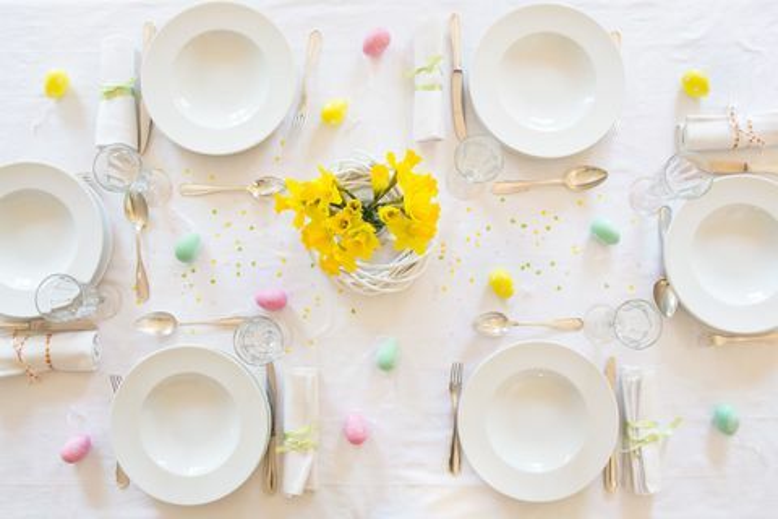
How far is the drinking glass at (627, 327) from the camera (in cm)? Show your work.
Edge pixels: (583, 324), (662, 324)
Actual size across the line of sight ≈ 14.3 cm
Size in the image = 662 − 583 = 79 px
Focal length ≈ 670 px
Distance = focal length × actual size ÷ size in the image = 670 × 14.3 ÷ 79 = 121.3 cm
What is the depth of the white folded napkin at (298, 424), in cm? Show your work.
Edge pixels: (303, 367), (298, 496)
Actual size across the line of sight ≈ 23.2 cm
Size in the image = √((303 − 298)² + (496 − 367)²) = 129 px
Distance = focal length × actual size ÷ size in the image = 670 × 23.2 ÷ 129 = 120.5 cm
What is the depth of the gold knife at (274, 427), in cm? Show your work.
Edge pixels: (272, 362), (271, 492)
Actual size across the line of sight ≈ 24.0 cm
Size in the image = √((272 − 271)² + (492 − 362)²) = 130 px
Distance = focal length × actual size ÷ size in the image = 670 × 24.0 ÷ 130 = 123.7 cm
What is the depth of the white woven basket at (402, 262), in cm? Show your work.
Edge pixels: (362, 170), (362, 294)
Actual size across the line of sight ≈ 22.2 cm
Size in the image = 294 − 170 = 124 px
Distance = focal length × actual size ÷ size in the image = 670 × 22.2 ÷ 124 = 120.0 cm
